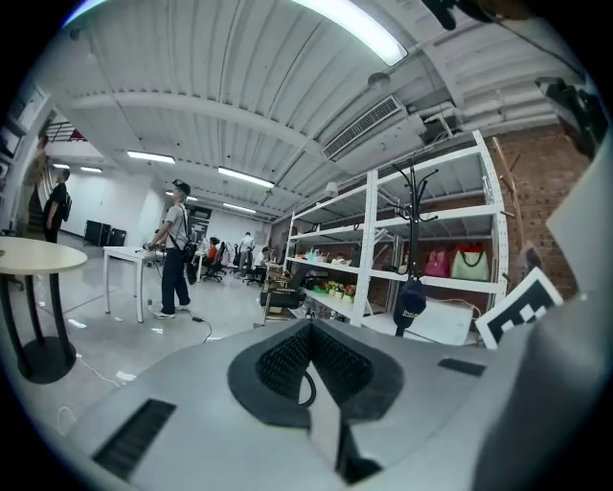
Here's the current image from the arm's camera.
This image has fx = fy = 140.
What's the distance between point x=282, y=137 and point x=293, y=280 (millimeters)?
The estimated distance from point x=293, y=280 to point x=282, y=137 is 2184 millimeters.
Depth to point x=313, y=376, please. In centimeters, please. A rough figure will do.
Relative to the camera, point x=313, y=376 sits at a depth of 109 centimeters.
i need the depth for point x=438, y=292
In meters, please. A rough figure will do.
Seen from the camera, point x=438, y=292 lies at a depth of 1.13 meters.
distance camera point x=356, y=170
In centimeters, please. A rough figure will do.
Point x=356, y=170 sits 219 centimeters from the camera.
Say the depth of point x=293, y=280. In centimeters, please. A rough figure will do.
Point x=293, y=280 sits 214 centimeters from the camera.
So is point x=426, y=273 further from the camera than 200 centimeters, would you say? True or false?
false
